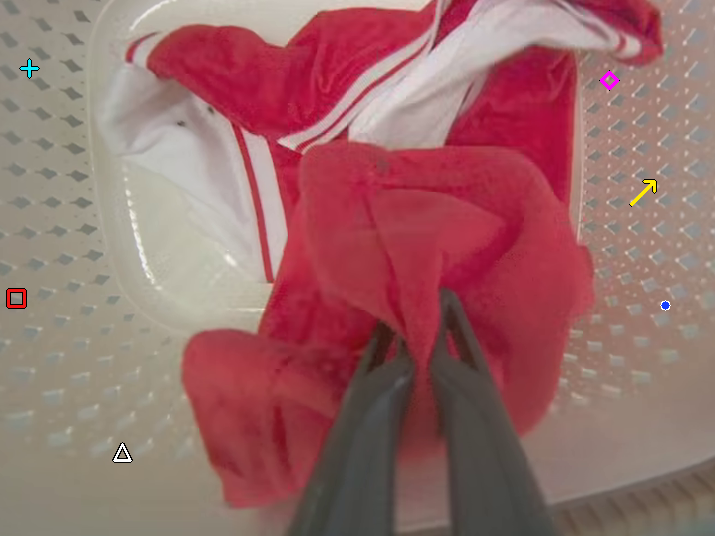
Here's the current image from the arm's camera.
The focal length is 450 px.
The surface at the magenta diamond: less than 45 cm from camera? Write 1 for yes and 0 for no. 1
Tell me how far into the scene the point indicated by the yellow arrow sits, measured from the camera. About 19 cm.
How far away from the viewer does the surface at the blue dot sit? Roughly 18 cm from the viewpoint.
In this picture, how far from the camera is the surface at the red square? 19 cm.
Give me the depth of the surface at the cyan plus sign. Roughly 19 cm from the viewpoint.
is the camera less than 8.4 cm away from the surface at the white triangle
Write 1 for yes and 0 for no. 0
